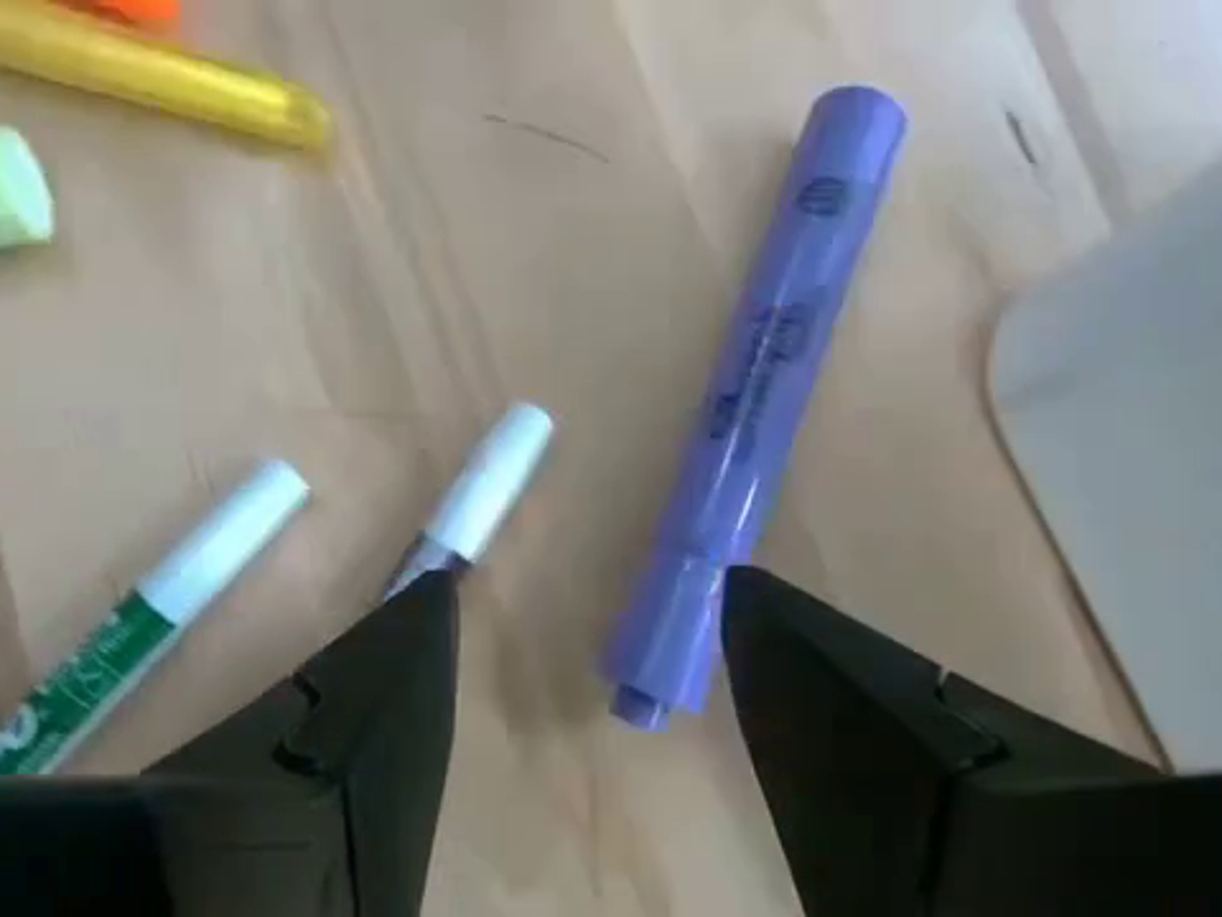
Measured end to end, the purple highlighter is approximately 12.4cm.
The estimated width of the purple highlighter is 1.7cm.
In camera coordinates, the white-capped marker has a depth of 14.2cm.
